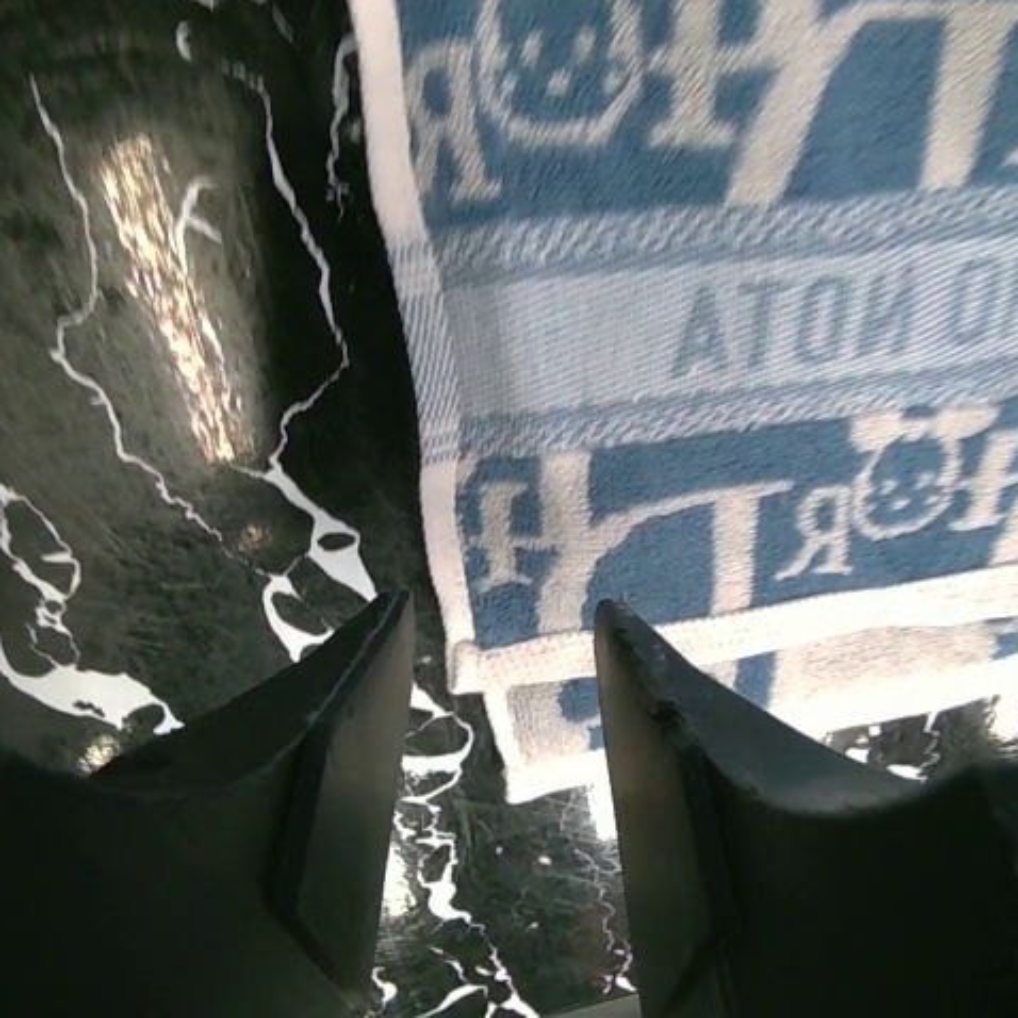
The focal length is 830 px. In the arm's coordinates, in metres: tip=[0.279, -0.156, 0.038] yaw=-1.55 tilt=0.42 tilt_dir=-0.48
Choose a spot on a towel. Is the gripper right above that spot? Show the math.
Towel: at (797, 292)
Going straight down, the gripper lands at: (482, 560)
Offset right in the picture ≈ 0.058 m
Offset up in the picture ≈ 0.053 m
Picture right, in the arm's axes = (cos(yaw), sin(yaw)) = (cos(-1.55), sin(-1.55)) = (0.021, -1.000)
Picture up, in the arm's axes = (-sin(yaw), cos(yaw)) = (1.000, 0.021)
Move = offset right * picture right + offset up * picture up = 0.058 * (0.021, -1.000) + 0.053 * (1.000, 0.021) = (0.054, -0.057) m
Target = tip + move = (0.279, -0.156) + (0.054, -0.057) = (0.333, -0.213) m
Distance to move = sqrt(0.054^2 + (-0.057)^2) = 0.079 m
Lined up (within 0.02 m)? 0.079 >= 0.02, so no
